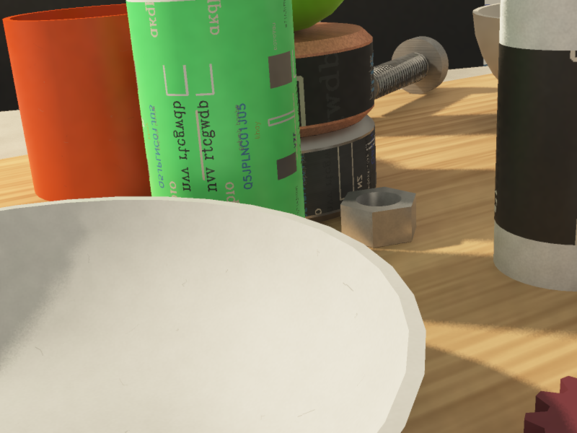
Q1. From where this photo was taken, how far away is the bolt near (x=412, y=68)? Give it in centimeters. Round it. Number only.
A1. 50

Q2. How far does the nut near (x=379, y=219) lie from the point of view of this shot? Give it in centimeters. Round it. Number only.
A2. 27

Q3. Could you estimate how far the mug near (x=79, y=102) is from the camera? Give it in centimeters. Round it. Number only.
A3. 33

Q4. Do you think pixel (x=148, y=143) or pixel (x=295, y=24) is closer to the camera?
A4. pixel (x=148, y=143)

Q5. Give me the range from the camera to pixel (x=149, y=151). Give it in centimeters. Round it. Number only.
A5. 23

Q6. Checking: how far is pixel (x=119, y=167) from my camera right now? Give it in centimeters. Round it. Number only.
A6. 34

